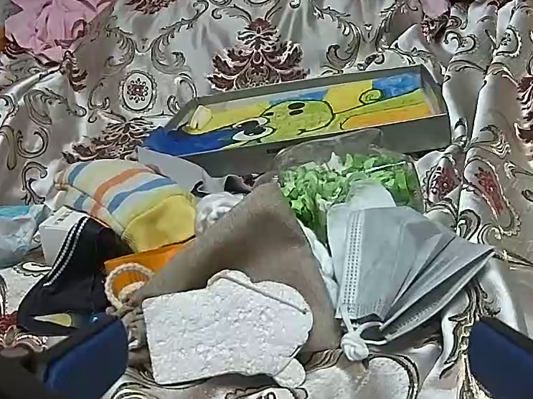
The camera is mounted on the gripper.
Find a striped sock and give the pixel. (128, 193)
